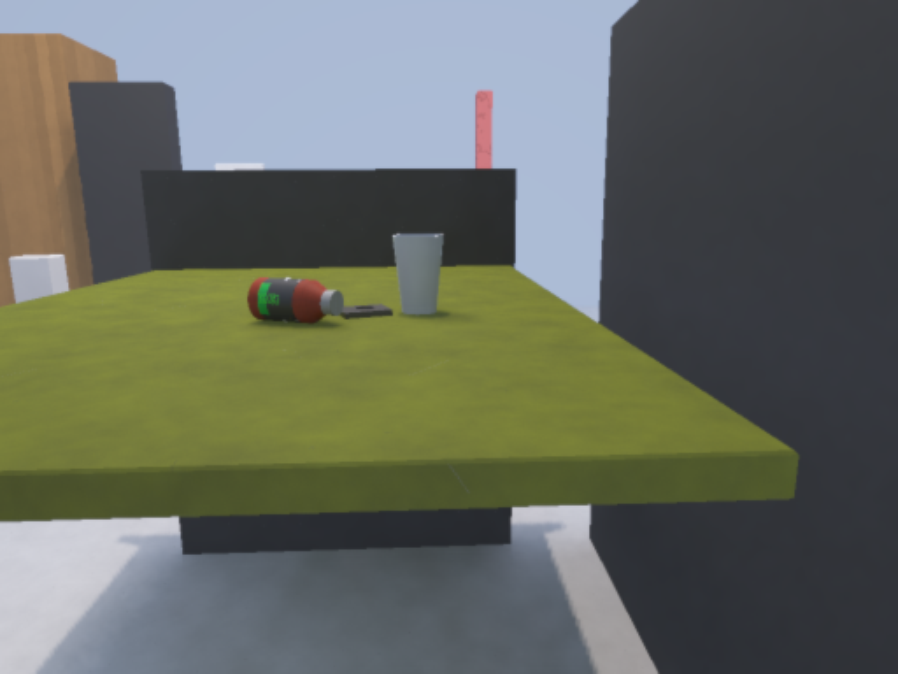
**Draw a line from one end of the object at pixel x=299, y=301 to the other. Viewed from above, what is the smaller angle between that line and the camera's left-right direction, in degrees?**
23

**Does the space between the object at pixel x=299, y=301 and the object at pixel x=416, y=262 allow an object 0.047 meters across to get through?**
Yes.

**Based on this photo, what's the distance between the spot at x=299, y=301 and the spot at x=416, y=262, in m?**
0.157

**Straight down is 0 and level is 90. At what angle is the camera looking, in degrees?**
78

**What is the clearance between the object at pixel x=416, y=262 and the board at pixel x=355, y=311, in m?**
0.018

